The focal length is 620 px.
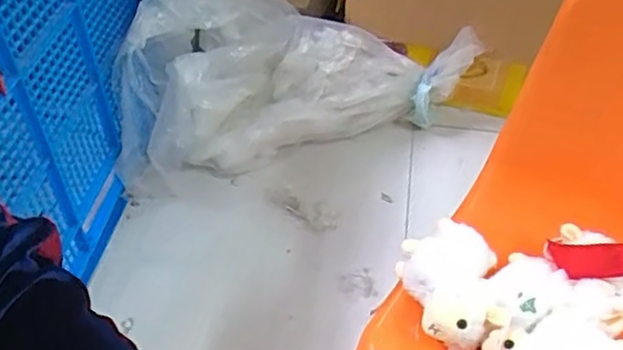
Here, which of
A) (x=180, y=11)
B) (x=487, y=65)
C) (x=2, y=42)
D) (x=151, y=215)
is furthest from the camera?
(x=487, y=65)

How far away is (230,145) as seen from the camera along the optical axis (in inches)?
42.00

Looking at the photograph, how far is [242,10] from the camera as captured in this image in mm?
1073

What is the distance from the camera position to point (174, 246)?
3.426 feet

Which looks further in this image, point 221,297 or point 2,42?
point 221,297

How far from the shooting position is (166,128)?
979mm

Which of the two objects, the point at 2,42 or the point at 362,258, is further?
the point at 362,258

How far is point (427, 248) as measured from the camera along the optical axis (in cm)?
57.4

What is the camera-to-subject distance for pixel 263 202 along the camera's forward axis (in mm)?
1074

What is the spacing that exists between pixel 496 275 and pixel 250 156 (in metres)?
0.58

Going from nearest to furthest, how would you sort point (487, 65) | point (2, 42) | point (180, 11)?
point (2, 42)
point (180, 11)
point (487, 65)

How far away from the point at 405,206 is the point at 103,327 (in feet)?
2.53

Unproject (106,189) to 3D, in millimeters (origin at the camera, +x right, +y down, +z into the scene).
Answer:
(-355, 25, 1057)

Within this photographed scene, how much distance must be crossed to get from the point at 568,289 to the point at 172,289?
63.9 cm

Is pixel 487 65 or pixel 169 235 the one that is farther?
pixel 487 65

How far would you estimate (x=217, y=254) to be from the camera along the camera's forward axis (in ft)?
3.40

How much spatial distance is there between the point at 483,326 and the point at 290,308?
475mm

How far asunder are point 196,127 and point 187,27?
0.553 feet

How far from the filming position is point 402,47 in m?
1.14

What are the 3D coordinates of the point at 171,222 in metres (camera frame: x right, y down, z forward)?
(-0.242, 0.083, 1.064)

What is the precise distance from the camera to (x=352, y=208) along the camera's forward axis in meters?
1.07

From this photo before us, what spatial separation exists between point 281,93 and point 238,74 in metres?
0.09

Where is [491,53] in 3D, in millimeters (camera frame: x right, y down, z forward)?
(327, -223, 1158)
